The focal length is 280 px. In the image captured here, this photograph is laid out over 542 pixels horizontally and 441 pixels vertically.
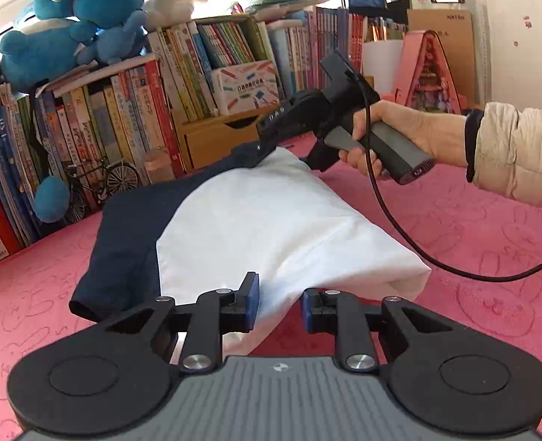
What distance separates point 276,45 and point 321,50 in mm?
113

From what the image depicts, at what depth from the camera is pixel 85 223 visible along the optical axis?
15.60 inches

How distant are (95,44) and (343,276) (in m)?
0.53

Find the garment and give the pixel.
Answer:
(252,224)

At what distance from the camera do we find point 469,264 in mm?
206

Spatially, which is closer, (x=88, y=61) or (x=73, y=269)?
(x=73, y=269)

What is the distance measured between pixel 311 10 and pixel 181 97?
359 millimetres

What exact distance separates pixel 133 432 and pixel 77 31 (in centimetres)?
55.4

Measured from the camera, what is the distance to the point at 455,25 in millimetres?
447

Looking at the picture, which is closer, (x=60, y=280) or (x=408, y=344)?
(x=408, y=344)

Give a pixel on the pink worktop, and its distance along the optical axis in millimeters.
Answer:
(467,240), 234 millimeters

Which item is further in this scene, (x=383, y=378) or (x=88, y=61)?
(x=88, y=61)

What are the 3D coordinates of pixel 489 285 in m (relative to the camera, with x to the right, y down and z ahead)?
(0.185, 0.057, 0.179)

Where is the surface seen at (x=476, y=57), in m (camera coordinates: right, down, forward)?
(0.506, -0.399, 0.458)

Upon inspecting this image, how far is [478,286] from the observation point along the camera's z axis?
183mm

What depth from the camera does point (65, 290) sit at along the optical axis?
0.25 m

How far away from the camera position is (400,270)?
0.461 ft

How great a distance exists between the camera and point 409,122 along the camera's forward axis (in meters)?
0.23

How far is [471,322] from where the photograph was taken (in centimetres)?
15.7
